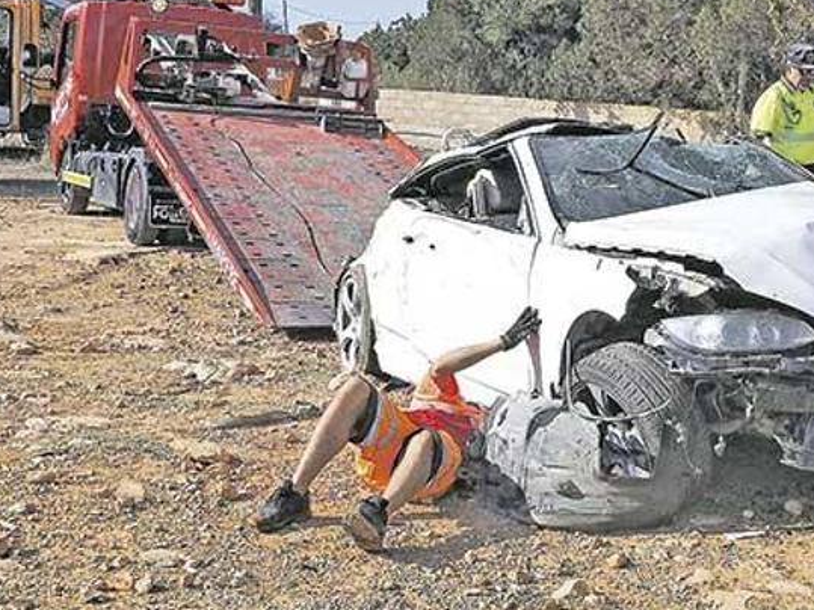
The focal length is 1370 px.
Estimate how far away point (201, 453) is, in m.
5.83
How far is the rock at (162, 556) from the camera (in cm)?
451.6
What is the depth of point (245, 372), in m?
7.63
